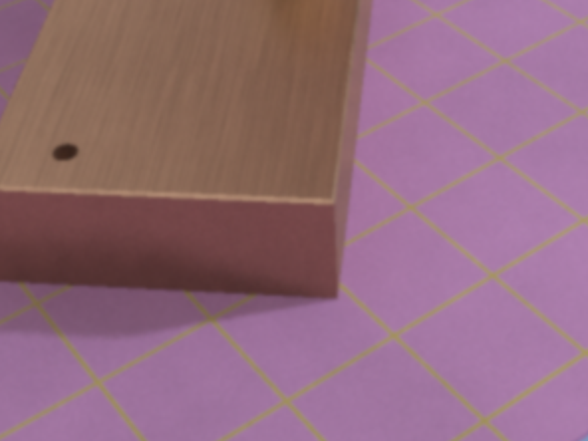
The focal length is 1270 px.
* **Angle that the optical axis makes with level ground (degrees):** 44 degrees
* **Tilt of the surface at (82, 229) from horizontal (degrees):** 90 degrees
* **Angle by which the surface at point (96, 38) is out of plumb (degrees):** 90 degrees
